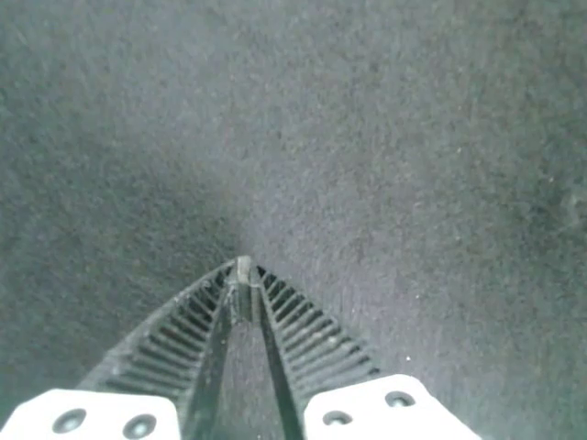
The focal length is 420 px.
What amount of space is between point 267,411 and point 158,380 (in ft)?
0.18

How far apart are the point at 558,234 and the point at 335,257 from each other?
0.222 feet

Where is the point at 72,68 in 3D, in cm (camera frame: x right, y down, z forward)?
(-5.8, -4.0, 11.5)

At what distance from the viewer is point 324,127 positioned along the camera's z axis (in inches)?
4.71

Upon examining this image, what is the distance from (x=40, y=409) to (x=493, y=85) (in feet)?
0.45

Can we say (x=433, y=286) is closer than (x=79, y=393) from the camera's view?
No

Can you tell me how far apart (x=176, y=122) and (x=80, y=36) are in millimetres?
34

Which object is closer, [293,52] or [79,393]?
[79,393]

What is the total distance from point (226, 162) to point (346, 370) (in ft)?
0.21

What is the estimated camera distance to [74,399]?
0.241 ft

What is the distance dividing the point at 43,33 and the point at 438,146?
0.377 ft

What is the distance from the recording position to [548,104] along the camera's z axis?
124 mm

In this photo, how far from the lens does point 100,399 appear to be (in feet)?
0.24

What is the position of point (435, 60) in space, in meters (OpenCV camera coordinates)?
(0.045, -0.045, 0.124)

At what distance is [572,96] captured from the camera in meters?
0.12

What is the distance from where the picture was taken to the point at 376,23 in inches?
4.87

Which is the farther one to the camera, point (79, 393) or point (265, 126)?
point (265, 126)

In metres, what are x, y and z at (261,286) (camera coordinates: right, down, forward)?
(-0.006, 0.019, 0.106)

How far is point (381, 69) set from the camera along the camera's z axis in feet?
0.40

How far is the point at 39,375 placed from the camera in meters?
0.12

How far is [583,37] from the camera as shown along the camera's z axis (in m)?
0.13
